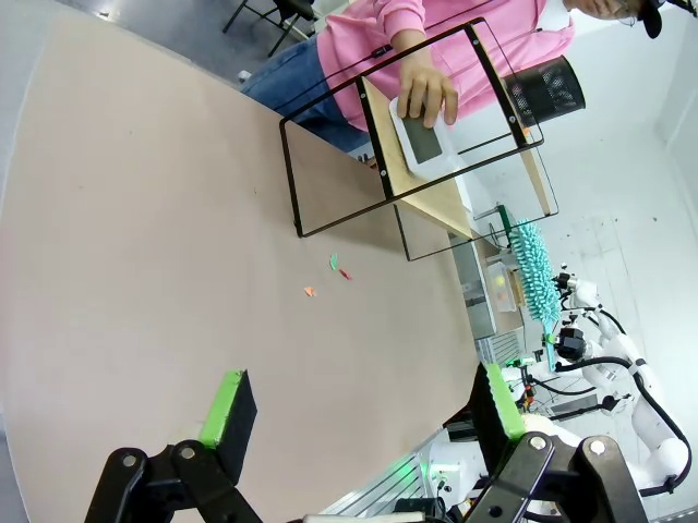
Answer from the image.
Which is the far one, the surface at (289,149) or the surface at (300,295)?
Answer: That's the surface at (289,149).
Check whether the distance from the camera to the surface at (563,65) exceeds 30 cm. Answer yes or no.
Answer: yes
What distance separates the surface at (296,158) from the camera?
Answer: Roughly 60.8 cm.
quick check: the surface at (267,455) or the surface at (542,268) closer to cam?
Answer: The surface at (267,455), it seems.
